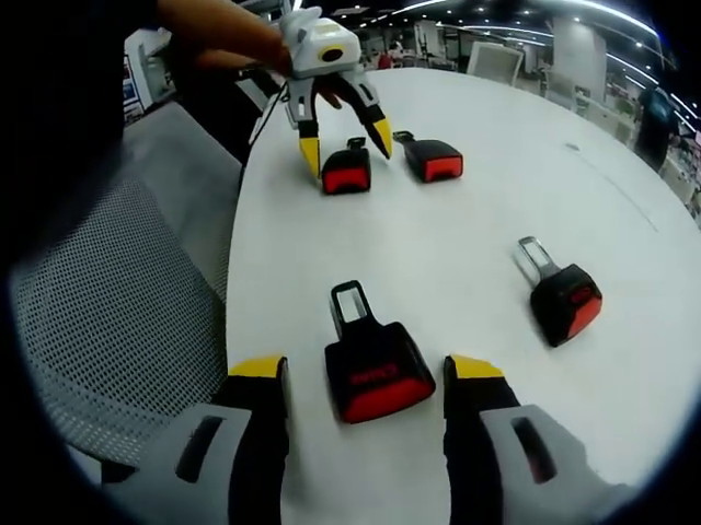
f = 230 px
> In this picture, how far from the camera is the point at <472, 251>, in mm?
Maybe 176 mm.
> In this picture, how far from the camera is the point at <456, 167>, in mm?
Maybe 226 mm.
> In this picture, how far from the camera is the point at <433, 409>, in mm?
Maybe 109 mm.
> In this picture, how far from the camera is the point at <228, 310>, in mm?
Maybe 181 mm.
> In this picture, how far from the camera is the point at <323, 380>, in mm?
Maybe 133 mm.
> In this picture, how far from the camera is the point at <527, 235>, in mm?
Maybe 173 mm.
